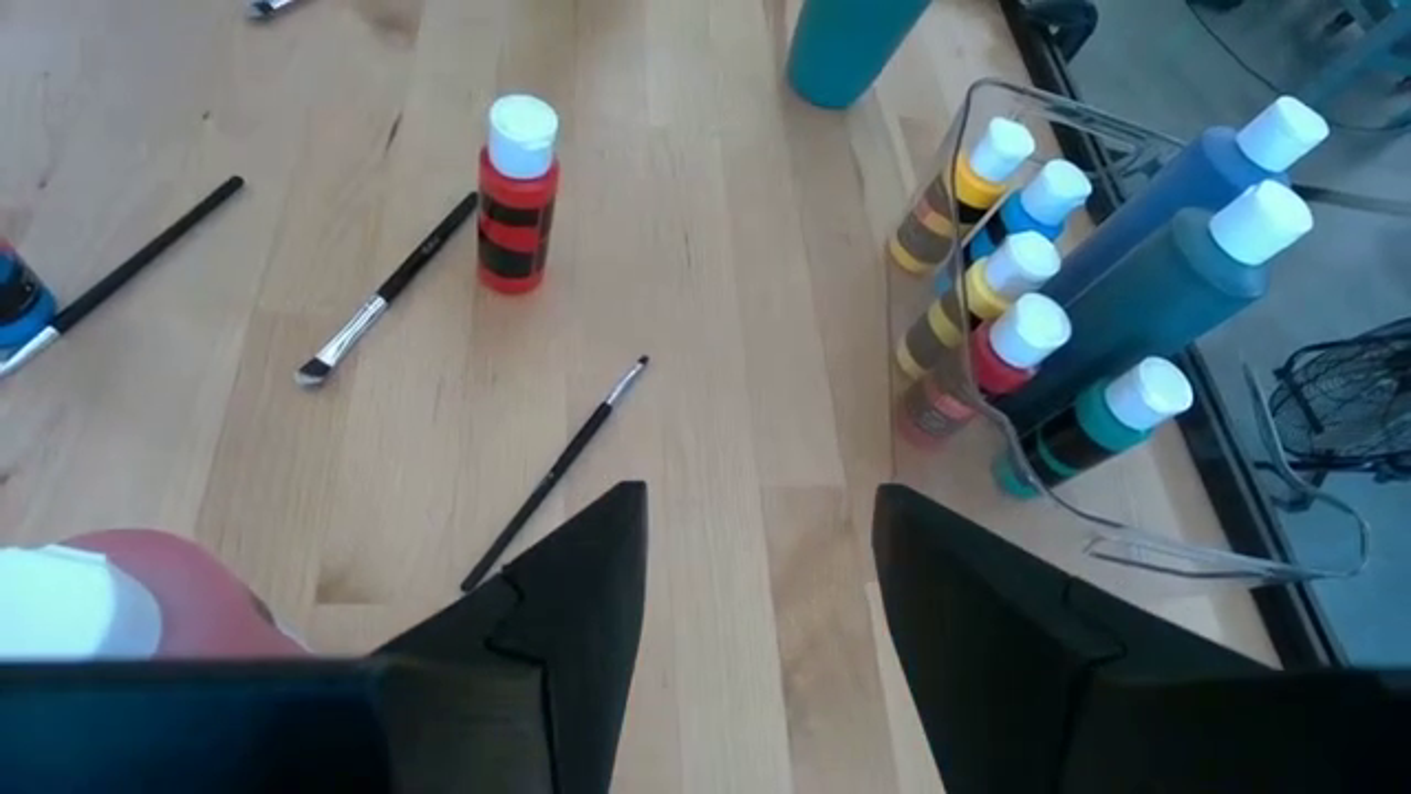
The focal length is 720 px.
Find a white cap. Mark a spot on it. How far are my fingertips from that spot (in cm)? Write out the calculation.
Where the fingertips would meet: at (772, 513), depth ≈ 10.9 cm
White cap: at (521, 135), depth ≈ 28.3 cm
Ahead = object depth - fingertip depth = 28.3 - 10.9 = 17.4 cm
Right of the fingertips ≈ -8.2 cm
Down from the fingertips ≈ -12.0 cm
Total distance = √(ahead² + right² + down²) = √(17.4² + (-8.2)² + (-12.0)²) = 22.7 cm
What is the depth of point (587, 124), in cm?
43.3
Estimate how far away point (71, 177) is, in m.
0.327
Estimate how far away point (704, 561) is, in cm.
32.2
